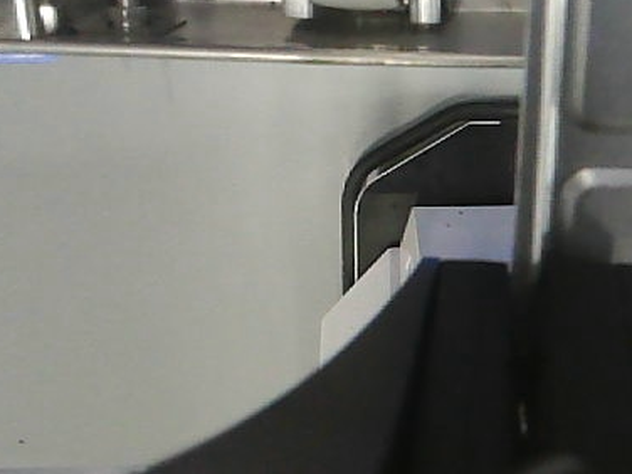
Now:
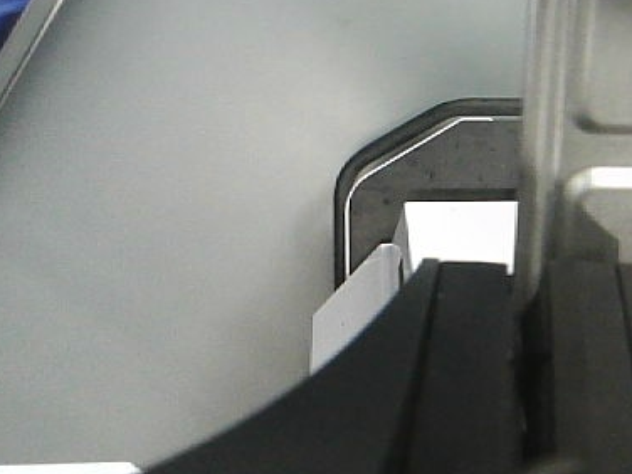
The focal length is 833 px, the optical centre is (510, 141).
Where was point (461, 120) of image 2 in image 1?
[469, 123]
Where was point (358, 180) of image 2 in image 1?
[367, 184]
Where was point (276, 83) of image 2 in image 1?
[284, 87]
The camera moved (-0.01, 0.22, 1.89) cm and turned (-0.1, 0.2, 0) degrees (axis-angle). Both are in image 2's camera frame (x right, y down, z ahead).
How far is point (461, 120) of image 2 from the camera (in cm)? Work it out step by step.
Match in image 1: (469, 123)
Lens distortion: small
Corrected for the turn = (469, 123) rotated by (0.1, -0.2, 0) degrees = (466, 122)
Disparity in x = 466 - 461 = 5 px, too small to triangulate
Depth ≈ 86.5 cm
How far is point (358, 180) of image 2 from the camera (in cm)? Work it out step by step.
Match in image 1: (367, 184)
Lens distortion: small
Corrected for the turn = (367, 184) rotated by (0.1, -0.2, 0) degrees = (364, 183)
Disparity in x = 364 - 358 = 6 px, too small to triangulate
Depth ≈ 83.5 cm
